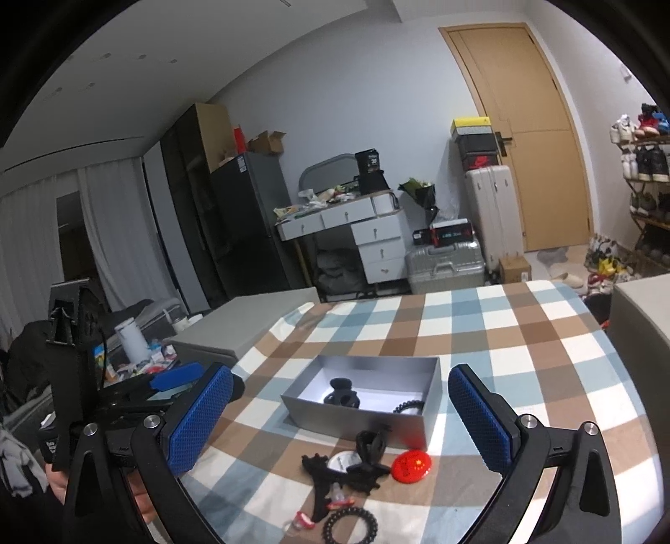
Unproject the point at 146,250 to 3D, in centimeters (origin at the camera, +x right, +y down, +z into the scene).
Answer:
(-258.6, -52.4, 268.1)

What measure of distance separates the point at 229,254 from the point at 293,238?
2.583 ft

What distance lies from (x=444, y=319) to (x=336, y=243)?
1.93 meters

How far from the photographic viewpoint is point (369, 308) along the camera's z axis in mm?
648

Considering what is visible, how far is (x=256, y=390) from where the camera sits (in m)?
0.43

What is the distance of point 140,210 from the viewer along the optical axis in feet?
8.37

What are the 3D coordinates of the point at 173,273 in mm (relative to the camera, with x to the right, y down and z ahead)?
(-2166, -223, 2826)

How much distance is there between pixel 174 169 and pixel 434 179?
106.61 inches

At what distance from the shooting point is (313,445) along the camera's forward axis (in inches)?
11.17

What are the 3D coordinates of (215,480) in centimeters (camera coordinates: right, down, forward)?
(-16.7, 25.0, 24.0)

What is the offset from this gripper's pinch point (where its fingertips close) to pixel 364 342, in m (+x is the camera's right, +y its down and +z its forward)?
(0.044, 0.067, 0.369)

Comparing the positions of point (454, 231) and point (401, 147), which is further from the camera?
point (401, 147)

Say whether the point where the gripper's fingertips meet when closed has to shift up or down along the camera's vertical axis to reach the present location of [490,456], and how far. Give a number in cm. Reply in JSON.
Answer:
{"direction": "down", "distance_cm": 1.9}

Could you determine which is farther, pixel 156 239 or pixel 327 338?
pixel 156 239

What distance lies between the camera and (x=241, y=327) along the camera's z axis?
2.121ft

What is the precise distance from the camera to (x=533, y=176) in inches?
59.86

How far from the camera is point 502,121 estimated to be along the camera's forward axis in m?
1.44

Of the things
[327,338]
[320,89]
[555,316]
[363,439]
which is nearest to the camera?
[363,439]

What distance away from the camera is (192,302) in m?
2.90

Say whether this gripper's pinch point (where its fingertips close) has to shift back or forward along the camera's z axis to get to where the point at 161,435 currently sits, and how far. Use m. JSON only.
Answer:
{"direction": "back", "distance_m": 0.074}

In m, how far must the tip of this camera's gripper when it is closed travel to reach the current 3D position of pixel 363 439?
0.15

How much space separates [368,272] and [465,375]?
72.05 inches

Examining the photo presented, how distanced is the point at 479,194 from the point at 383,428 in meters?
1.56

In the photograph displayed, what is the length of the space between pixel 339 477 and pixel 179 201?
10.155 ft

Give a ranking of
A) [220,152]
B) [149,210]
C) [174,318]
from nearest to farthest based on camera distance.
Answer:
[174,318] < [220,152] < [149,210]

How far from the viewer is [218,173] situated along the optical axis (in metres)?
1.98

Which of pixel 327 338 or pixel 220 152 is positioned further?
pixel 220 152
